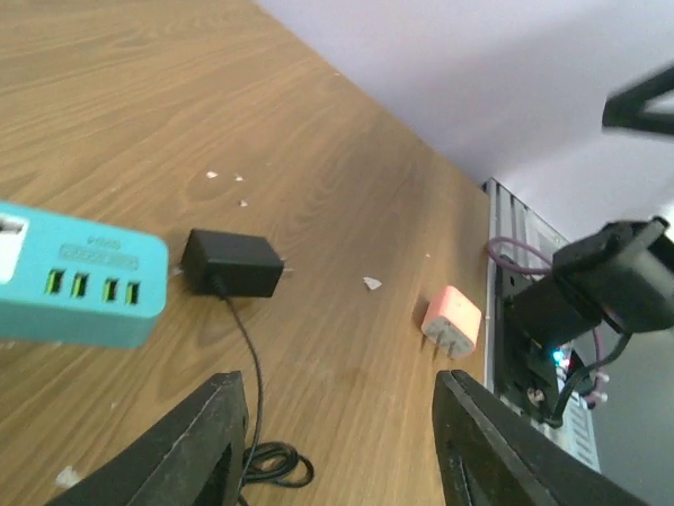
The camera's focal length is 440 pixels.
The side of the gripper that the teal power strip located at (64,280) is on is the left.
The gap from the gripper tips to the plug located at (225,264) is around 15.8 cm.
The remaining forward travel before the fingers are even with the teal power strip located at (64,280) is 9.0 cm.
